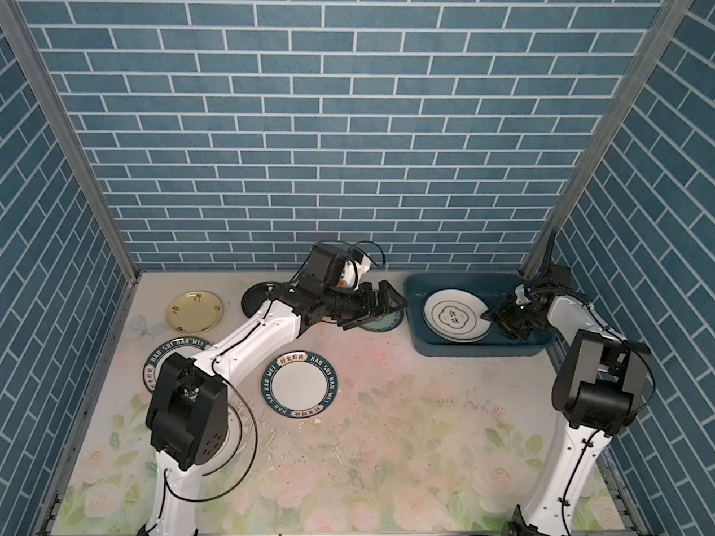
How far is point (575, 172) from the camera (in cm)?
101.9
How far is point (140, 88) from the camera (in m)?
0.882
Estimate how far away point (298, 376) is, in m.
1.019
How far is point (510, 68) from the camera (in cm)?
85.1
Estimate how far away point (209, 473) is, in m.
0.851
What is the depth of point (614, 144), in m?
0.935
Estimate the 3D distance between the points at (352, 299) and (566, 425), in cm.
39.0
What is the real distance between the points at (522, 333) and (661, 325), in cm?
24.9
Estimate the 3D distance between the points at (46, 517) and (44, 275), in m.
0.500
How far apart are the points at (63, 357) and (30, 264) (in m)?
0.228
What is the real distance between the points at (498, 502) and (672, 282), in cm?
53.4
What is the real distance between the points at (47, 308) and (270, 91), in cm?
66.5
